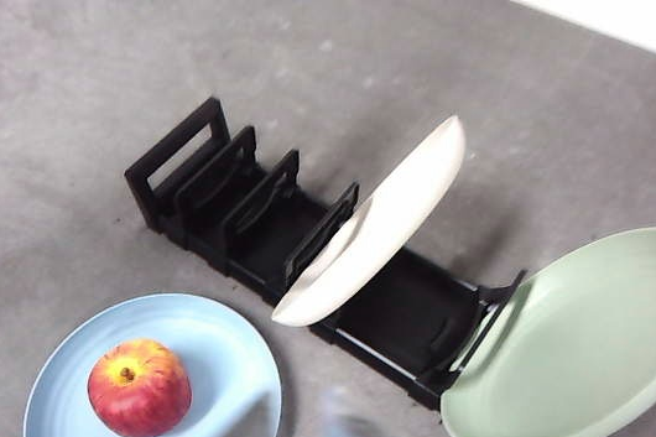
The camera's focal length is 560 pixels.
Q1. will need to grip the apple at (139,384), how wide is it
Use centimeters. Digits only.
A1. 7.3

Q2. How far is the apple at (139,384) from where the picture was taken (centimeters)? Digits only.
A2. 39.7

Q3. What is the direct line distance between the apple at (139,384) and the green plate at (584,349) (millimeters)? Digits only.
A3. 312

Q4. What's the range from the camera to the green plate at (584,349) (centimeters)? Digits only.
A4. 38.7

